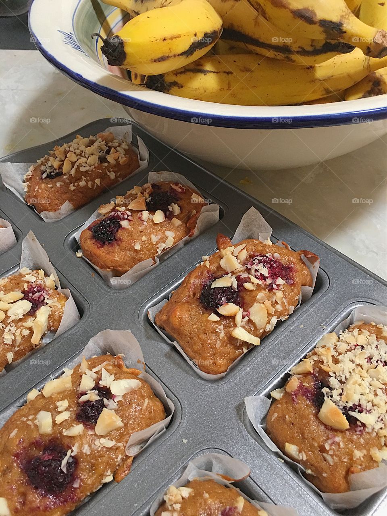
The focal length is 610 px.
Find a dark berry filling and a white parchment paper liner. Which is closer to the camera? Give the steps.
Dark berry filling: at (51, 470), depth ≈ 28.6 cm
White parchment paper liner: at (242, 232), depth ≈ 38.3 cm
Compare the depths: 28.6 < 38.3
Answer: dark berry filling
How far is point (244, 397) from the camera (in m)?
0.315
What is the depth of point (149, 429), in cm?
30.0
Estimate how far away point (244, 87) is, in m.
0.351
